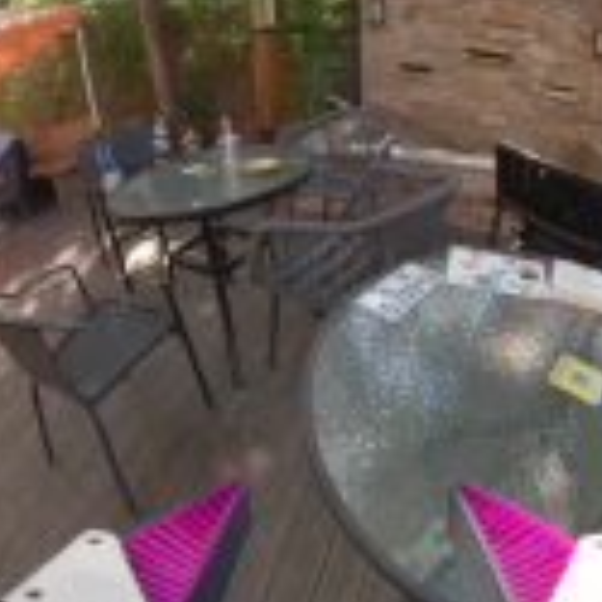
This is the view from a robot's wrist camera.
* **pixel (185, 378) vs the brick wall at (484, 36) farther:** the brick wall at (484, 36)
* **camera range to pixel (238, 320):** 1.99 m
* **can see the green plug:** no
